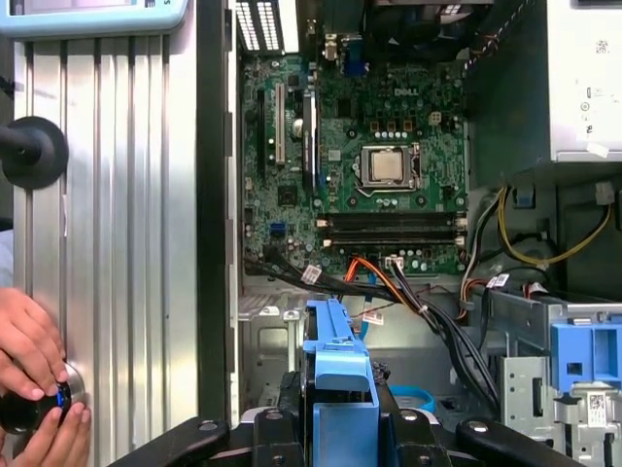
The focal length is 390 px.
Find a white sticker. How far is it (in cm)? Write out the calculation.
Position in the image: (597, 399)
Endpoints: (597, 393), (597, 426)
Apparent size = 426 - 393 = 33 px
Physical size ~ 2.4 cm
Distance = focal length * physical size / apparent size = 390 * 2.4 / 33 = 28.4 cm
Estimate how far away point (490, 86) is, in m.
0.38
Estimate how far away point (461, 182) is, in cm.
42.3
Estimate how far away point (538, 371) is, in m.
0.28
